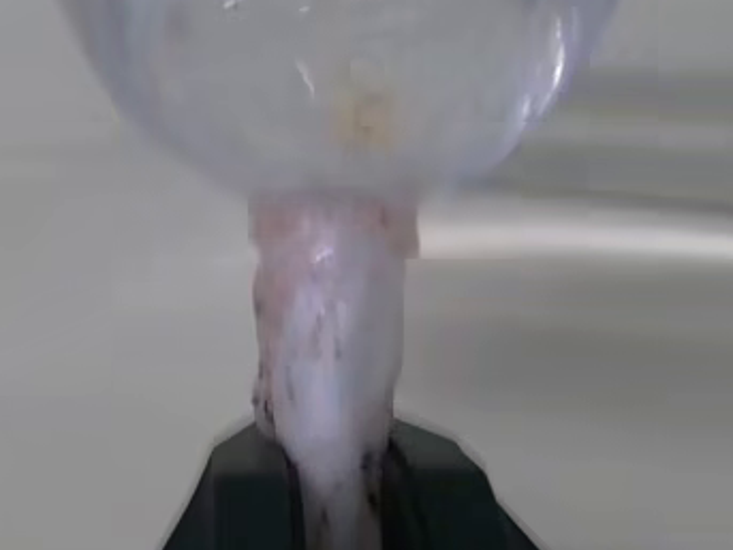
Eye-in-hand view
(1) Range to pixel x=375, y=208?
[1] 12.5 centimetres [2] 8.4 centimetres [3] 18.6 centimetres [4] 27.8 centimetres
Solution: 2
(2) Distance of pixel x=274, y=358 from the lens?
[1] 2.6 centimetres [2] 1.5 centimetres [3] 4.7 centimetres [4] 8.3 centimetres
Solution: 4
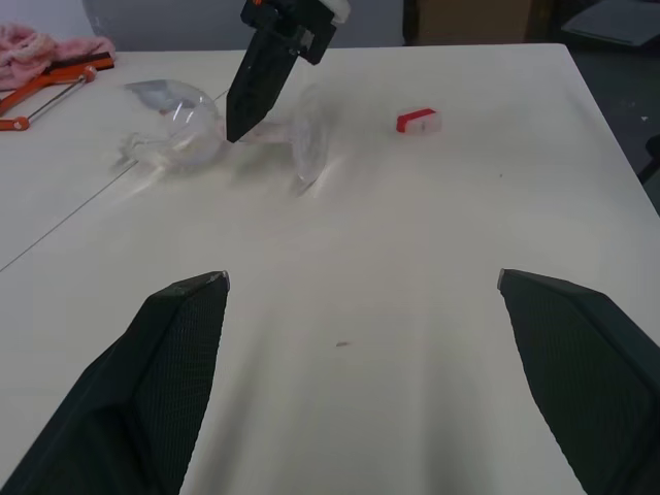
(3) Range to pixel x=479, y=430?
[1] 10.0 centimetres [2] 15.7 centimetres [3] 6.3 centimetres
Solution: 2
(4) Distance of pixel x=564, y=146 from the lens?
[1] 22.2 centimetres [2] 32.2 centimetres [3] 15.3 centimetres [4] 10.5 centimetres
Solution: 2
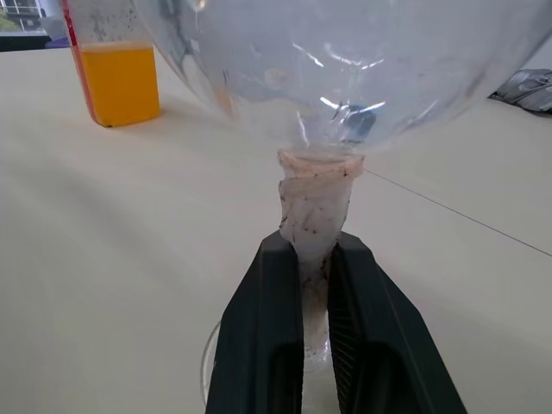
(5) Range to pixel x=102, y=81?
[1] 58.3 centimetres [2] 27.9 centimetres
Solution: 2
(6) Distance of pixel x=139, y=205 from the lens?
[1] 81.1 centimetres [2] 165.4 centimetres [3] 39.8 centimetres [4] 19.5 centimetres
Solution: 4
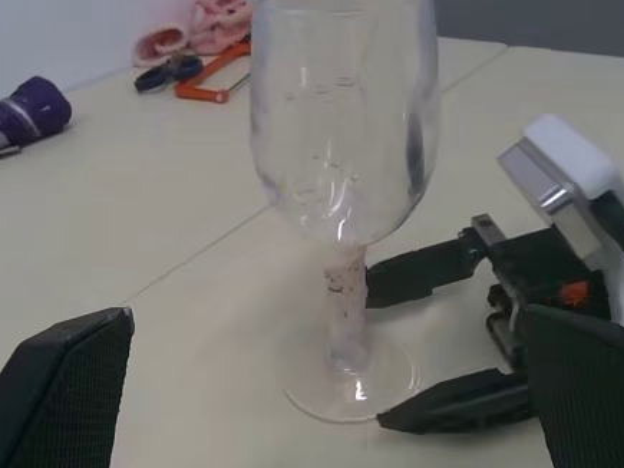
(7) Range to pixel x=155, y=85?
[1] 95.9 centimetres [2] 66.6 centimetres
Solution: 2
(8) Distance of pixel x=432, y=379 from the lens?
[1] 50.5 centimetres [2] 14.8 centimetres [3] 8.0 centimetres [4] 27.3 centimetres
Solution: 4
